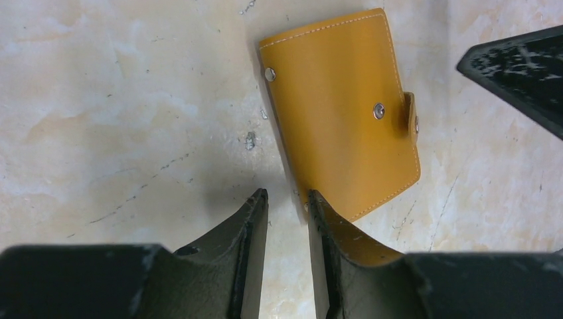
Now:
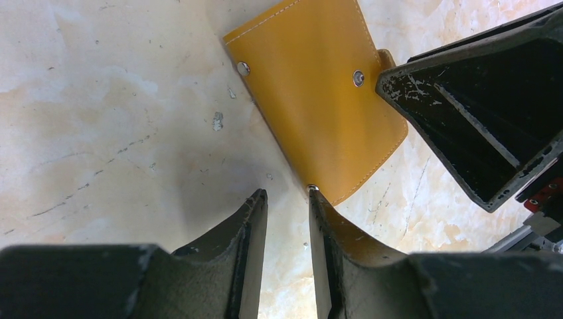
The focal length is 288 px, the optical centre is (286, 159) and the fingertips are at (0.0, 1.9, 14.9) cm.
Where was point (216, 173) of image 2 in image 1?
[247, 188]
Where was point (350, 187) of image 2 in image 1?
[372, 204]
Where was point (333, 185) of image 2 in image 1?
[352, 200]
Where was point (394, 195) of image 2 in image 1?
[420, 213]
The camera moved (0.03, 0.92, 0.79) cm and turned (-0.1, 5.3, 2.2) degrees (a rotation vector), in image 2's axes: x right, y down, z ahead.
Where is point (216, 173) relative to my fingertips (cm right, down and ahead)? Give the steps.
In image 1: (247, 188)
Lens distortion: small
Corrected for the turn = (247, 188) rotated by (0.1, -5.3, -2.2) degrees = (221, 190)
Disparity in y = 190 - 173 = 17 px
Pixels from centre = 190 - 159 = 31 px
Depth = (focal length * move down - pixels from centre * move ahead) / disparity = (288 * 0.92 - 31 * 0.79) / 17 = (264.96 - 24.49) / 17 = 240.47 / 17 = 14.1 cm
Right of the camera = (x - centre x) * depth / focal length = (216 - 286) * 14.1 / 288 = -3.4 cm
Down from the camera = (y - centre y) * depth / focal length = (173 - 159) * 14.1 / 288 = 0.7 cm
Offset = (right, down, depth) - fingertips = (-3.4, 0.7, 14.1) - (0.0, 1.9, 14.9) = (-3.4, -1.2, -0.8) cm
Would the fingertips close on that exact spot? maybe
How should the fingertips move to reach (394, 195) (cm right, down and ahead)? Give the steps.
In image 1: (420, 213)
Lens distortion: small
Corrected for the turn = (420, 213) rotated by (0.1, -5.3, -2.2) degrees = (391, 206)
Disparity in y = 206 - 195 = 11 px
Pixels from centre = 206 - 159 = 47 px
Depth = (focal length * move down - pixels from centre * move ahead) / disparity = (288 * 0.92 - 47 * 0.79) / 11 = (264.96 - 37.13) / 11 = 227.83 / 11 = 20.7 cm
Right of the camera = (x - centre x) * depth / focal length = (394 - 286) * 20.7 / 288 = 7.8 cm
Down from the camera = (y - centre y) * depth / focal length = (195 - 159) * 20.7 / 288 = 2.6 cm
Offset = (right, down, depth) - fingertips = (7.8, 2.6, 20.7) - (0.0, 1.9, 14.9) = (7.8, 0.7, 5.8) cm
Would the fingertips close on that exact spot? no
